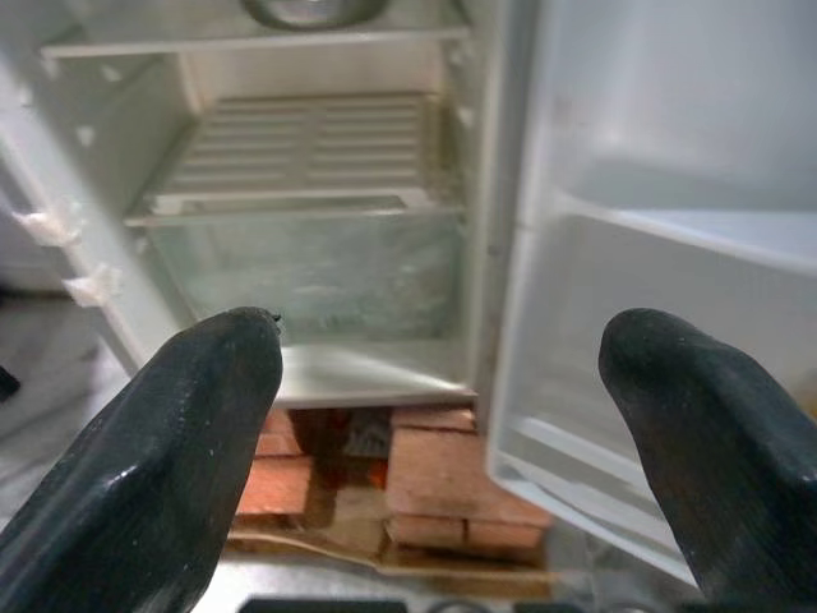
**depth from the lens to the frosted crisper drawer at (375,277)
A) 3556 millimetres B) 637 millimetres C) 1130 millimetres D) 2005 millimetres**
B)

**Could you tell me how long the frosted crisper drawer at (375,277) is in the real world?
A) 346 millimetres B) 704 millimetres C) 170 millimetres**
A)

